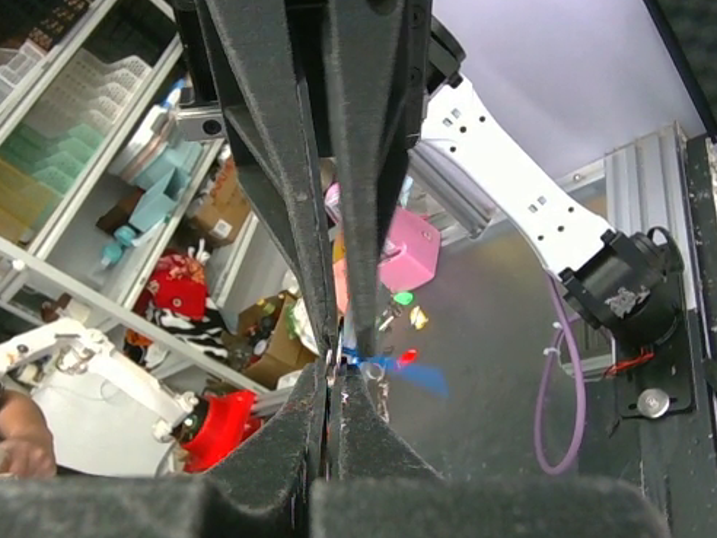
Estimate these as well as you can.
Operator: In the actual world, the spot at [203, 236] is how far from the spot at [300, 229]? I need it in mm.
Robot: about 2230 mm
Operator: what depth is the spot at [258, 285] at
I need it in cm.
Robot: about 262.4 cm
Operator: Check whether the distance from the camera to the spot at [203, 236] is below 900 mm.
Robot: no
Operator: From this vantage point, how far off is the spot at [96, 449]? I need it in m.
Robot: about 2.057 m
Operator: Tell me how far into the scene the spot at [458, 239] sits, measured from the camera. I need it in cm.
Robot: about 92.7 cm
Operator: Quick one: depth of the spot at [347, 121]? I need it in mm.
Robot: about 127 mm
